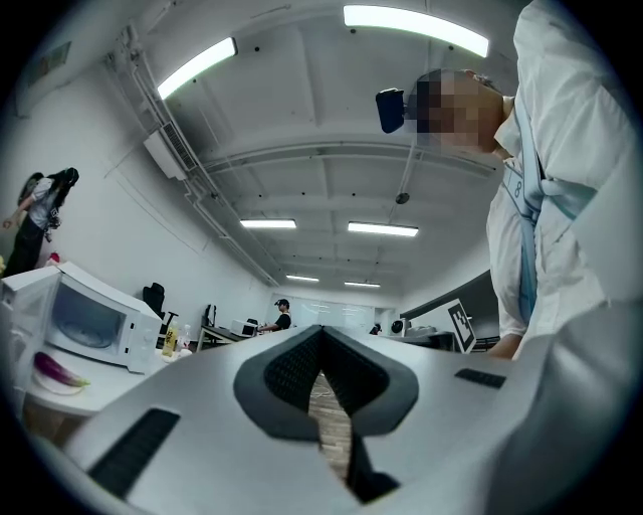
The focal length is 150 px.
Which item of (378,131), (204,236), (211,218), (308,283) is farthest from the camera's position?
(308,283)

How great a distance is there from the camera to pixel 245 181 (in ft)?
9.515

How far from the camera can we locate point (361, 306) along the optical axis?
17.972ft

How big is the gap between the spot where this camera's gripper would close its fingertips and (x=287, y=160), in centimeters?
266.4

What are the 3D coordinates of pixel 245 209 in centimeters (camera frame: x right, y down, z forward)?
(-197.3, -116.8, 368.7)

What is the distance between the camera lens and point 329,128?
1.740 metres

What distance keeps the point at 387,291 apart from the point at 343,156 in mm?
5212

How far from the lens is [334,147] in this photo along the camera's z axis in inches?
79.17

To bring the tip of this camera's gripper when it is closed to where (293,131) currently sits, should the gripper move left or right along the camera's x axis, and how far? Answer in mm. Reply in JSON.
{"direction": "left", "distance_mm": 391}

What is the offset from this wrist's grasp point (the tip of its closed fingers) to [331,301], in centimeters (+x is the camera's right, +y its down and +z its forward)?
(40.8, 179.3, 561.4)

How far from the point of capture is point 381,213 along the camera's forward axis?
3181mm

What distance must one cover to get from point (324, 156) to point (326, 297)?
4.930 meters

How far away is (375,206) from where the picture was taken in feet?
9.884

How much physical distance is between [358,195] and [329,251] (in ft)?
8.259

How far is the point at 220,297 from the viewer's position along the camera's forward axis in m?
3.751

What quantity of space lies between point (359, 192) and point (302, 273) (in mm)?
4345

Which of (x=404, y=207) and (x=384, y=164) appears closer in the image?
(x=384, y=164)

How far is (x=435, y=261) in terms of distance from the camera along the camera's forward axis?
11.896ft

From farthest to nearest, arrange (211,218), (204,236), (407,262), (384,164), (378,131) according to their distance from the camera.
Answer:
(407,262) → (204,236) → (211,218) → (384,164) → (378,131)

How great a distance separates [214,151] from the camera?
211.2 cm

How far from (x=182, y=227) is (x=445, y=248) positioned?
20.430ft

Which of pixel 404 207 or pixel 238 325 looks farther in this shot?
pixel 404 207

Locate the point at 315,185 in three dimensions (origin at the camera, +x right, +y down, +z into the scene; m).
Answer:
(-0.086, -1.352, 2.845)

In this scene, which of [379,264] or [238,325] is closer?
[238,325]

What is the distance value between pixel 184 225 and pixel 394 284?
6978mm

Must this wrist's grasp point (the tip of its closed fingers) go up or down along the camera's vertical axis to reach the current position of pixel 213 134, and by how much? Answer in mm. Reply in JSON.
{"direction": "up", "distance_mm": 1749}

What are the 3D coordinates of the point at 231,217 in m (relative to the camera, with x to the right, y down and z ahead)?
(-2.341, -0.953, 3.612)
